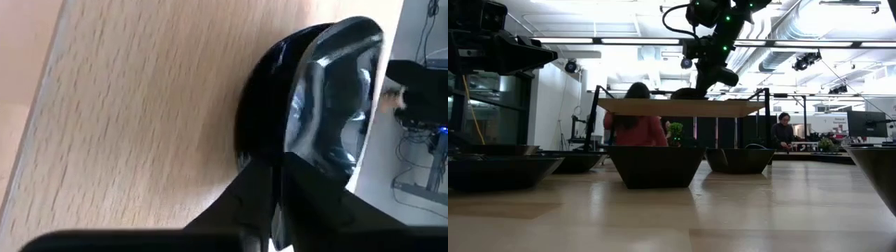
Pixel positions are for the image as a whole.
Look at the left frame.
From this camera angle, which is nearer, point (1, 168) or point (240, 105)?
point (240, 105)

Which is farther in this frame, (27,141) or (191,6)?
(191,6)

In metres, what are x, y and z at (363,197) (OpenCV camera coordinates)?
(1.074, 0.545, 2.243)

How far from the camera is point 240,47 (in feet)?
0.41

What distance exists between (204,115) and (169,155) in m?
0.02

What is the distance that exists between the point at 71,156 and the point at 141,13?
51mm

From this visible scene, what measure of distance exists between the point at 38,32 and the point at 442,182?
3112 mm

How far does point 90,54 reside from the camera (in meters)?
0.09

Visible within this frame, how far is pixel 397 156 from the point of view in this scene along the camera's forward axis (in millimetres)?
2486

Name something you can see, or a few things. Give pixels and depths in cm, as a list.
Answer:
- raised wooden shelf (134, 65): 10.3 cm

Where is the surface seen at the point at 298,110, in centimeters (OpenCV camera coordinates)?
(3.1, -0.7, 12.3)

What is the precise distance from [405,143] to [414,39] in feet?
2.96

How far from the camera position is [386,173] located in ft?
7.90

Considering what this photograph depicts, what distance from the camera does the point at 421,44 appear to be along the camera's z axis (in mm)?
2503

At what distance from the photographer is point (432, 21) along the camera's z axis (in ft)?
8.37

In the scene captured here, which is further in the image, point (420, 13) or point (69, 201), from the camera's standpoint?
point (420, 13)

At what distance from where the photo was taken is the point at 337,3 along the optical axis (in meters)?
0.16

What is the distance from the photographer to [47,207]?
0.315 ft
